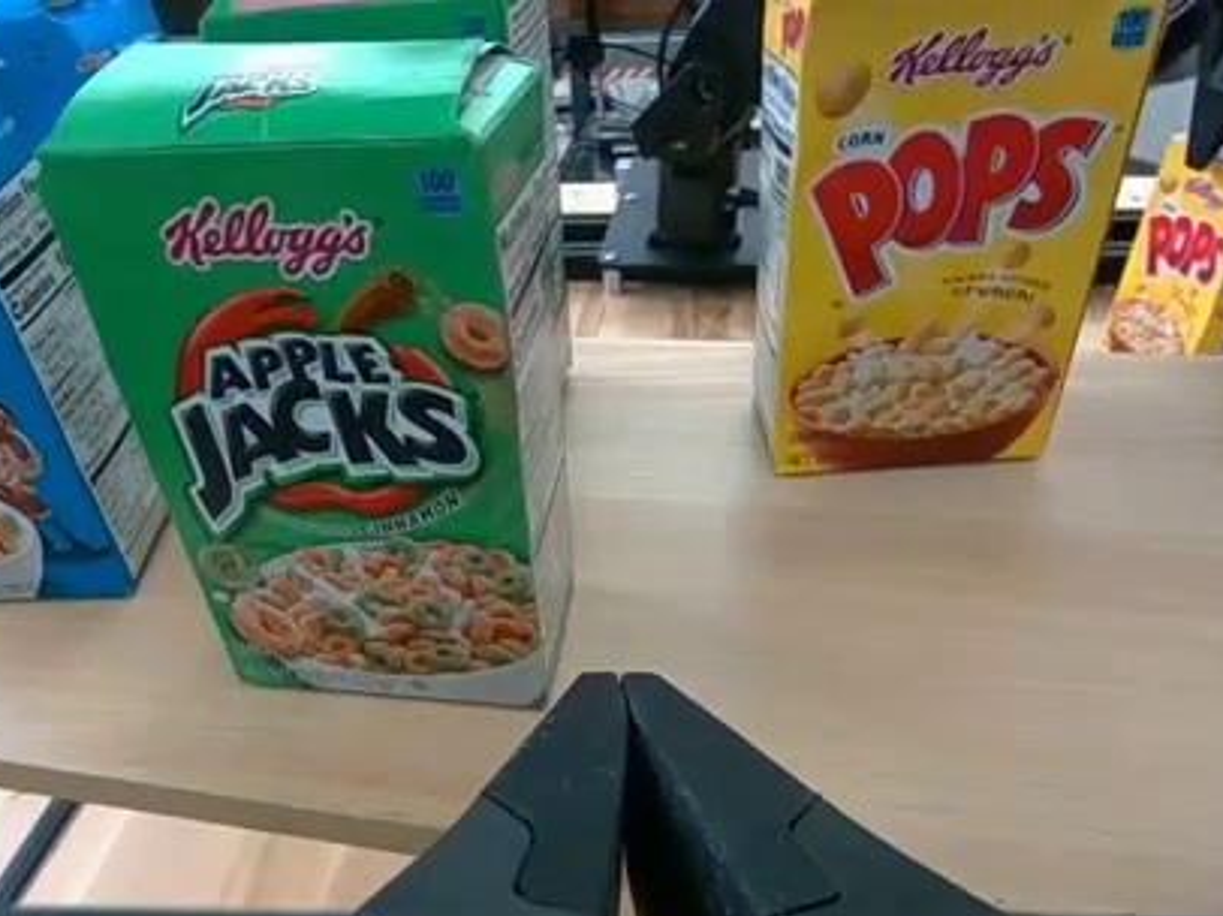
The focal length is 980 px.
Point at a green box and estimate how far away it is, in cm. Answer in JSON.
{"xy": [302, 191], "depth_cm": 14.6}
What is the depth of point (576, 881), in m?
0.061
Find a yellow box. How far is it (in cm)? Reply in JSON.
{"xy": [950, 116], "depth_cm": 20.7}
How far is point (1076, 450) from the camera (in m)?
0.267
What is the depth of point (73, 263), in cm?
15.9
